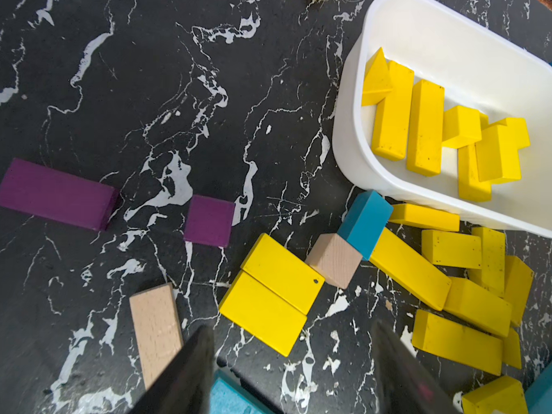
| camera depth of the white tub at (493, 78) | 11.4in |
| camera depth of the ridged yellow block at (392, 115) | 10.3in |
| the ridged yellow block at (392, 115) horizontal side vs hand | right |
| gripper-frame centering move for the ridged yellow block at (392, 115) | right 3.6in / up 1.0in |
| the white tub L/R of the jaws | right |
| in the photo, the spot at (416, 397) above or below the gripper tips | below |
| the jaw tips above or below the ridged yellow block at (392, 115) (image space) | below |
